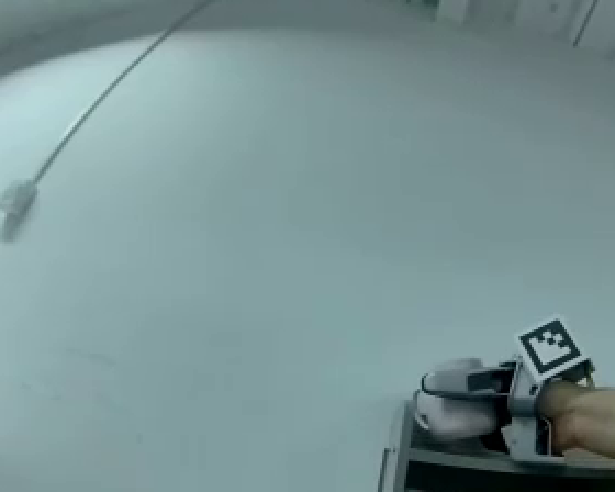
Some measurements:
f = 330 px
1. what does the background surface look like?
a plain, pale grey-green surface
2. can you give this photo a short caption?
hand-held gripper with a marker above a pale surface
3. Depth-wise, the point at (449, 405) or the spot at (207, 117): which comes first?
point at (449, 405)
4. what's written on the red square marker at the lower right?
it's black and white, with a blocky pattern, not writing
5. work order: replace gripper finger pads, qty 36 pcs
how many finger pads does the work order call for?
36 pcs
